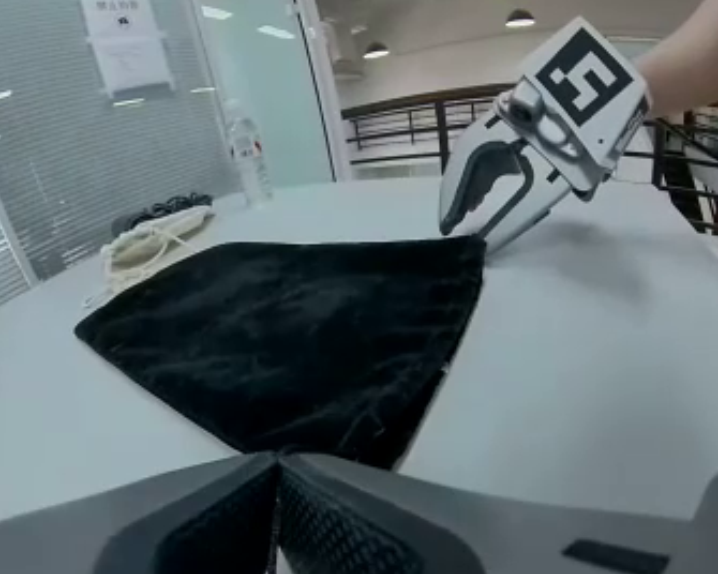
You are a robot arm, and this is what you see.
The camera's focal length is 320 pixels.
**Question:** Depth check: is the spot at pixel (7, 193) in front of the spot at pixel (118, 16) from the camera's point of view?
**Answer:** yes

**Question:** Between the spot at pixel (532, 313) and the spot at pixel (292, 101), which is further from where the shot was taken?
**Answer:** spot at pixel (292, 101)

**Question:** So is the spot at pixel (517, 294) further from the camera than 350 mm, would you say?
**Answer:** no

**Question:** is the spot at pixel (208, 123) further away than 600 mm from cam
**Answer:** yes

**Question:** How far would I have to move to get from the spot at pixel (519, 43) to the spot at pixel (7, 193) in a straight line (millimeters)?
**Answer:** 5961

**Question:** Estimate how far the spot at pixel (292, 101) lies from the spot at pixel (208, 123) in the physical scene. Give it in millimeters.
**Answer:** 802

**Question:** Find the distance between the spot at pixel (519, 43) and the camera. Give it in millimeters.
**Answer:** 4121

